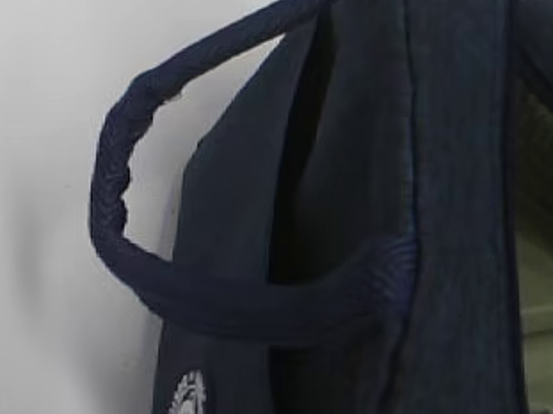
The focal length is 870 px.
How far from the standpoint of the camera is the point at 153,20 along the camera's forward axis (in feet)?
1.528

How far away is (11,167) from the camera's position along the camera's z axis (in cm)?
40.0

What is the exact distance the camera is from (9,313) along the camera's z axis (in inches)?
14.32

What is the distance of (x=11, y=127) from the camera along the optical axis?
16.21 inches

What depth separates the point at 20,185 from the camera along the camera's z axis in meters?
0.396

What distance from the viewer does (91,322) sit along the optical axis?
368mm

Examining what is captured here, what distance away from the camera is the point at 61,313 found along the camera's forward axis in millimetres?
368

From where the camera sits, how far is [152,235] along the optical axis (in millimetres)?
381

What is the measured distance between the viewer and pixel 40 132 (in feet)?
1.358
